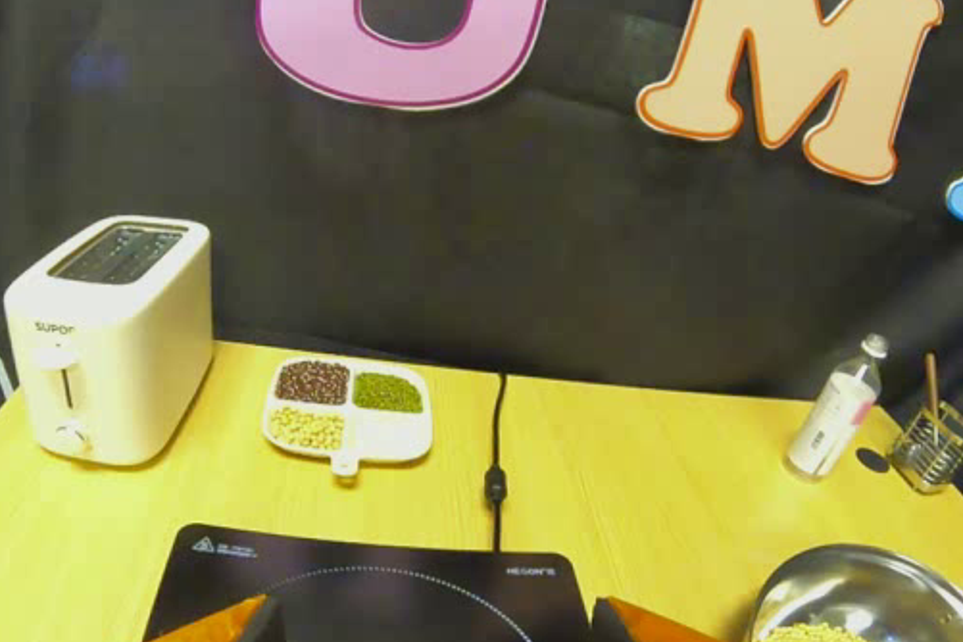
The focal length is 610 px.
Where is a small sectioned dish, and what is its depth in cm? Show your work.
Pixel: (341, 406)
Edge pixels: (264, 409), (430, 427)
Size in pixels = √((430 − 264)² + (427 − 409)²) = 167 px
True size ≈ 15.5 cm
Depth = focal length × true size ÷ size in pixels = 610 × 15.5 ÷ 167 = 56.6 cm
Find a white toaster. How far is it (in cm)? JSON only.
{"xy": [110, 296], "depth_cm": 41.4}
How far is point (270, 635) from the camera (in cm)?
13.2
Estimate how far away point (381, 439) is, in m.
0.533
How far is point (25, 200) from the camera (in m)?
0.560
